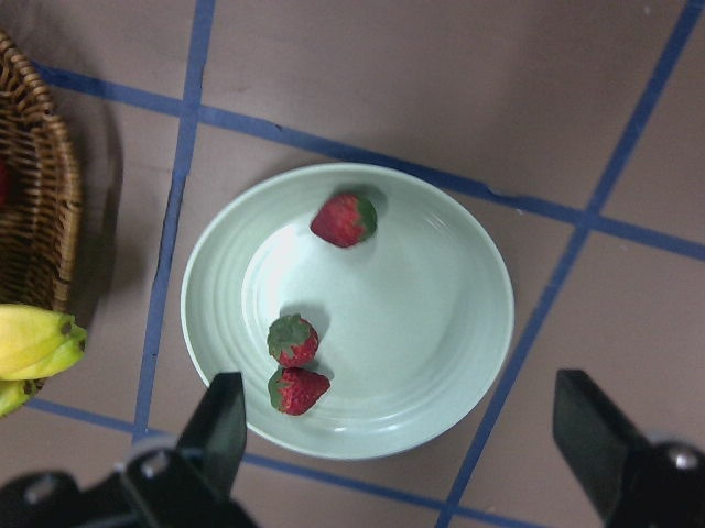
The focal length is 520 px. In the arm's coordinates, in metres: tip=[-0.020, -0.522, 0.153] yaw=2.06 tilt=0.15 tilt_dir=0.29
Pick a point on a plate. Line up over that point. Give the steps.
Plate: pixel (410, 307)
Going straight down, the gripper lands at: (393, 238)
Error right in the picture ≈ 0.010 m
Error up in the picture ≈ -0.046 m
Picture right, in the arm's axes = (cos(yaw), sin(yaw)) = (cos(2.06), sin(2.06)) = (-0.470, 0.883)
Picture up, in the arm's axes = (-sin(yaw), cos(yaw)) = (-0.883, -0.470)
Move = error right * picture right + error up * picture up = 0.010 * (-0.470, 0.883) + (-0.046) * (-0.883, -0.470) = (0.036, 0.030) m
Goal = tip + move = (-0.020, -0.522) + (0.036, 0.030) = (0.016, -0.492) m
Distance to move = sqrt(0.036^2 + 0.030^2) = 0.047 m
Lined up to begin with (within 0.02 m)? 0.047 >= 0.02, so no
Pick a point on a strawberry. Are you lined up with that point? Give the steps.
Strawberry: pixel (346, 220)
Going straight down, the gripper lands at: (393, 238)
Error right in the picture ≈ -0.025 m
Error up in the picture ≈ 0.017 m
Picture right, in the arm's axes = (cos(yaw), sin(yaw)) = (cos(2.06), sin(2.06)) = (-0.470, 0.883)
Picture up, in the arm's axes = (-sin(yaw), cos(yaw)) = (-0.883, -0.470)
Move = error right * picture right + error up * picture up = -0.025 * (-0.470, 0.883) + 0.017 * (-0.883, -0.470) = (-0.003, -0.030) m
Goal = tip + move = (-0.020, -0.522) + (-0.003, -0.030) = (-0.023, -0.552) m
Distance to move = sqrt((-0.003)^2 + (-0.030)^2) = 0.030 m
Lined up (within 0.02 m)? 0.030 >= 0.02, so no
